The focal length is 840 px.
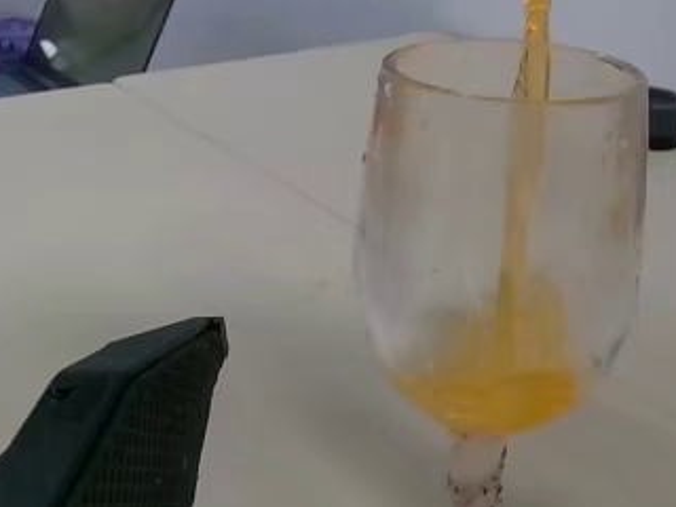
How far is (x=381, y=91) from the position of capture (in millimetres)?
178

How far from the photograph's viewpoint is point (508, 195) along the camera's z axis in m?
0.166

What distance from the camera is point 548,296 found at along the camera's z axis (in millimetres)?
175

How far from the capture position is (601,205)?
170mm

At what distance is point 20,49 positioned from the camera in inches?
47.40

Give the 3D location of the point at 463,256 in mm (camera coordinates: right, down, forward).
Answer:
(26, 1, 175)

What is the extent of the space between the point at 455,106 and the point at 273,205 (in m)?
0.367

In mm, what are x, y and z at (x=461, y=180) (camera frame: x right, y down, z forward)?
(25, -15, 169)

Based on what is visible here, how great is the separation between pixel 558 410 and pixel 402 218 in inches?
2.32

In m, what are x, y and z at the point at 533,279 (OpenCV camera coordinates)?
(0.041, 0.005, 0.173)

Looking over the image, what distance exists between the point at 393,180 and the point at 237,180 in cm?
38.8

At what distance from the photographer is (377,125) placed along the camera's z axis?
0.182 m

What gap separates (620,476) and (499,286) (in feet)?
0.577

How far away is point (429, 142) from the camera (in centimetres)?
16.9

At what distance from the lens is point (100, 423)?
72 millimetres

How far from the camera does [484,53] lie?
0.185 meters

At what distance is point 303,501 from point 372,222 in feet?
0.477
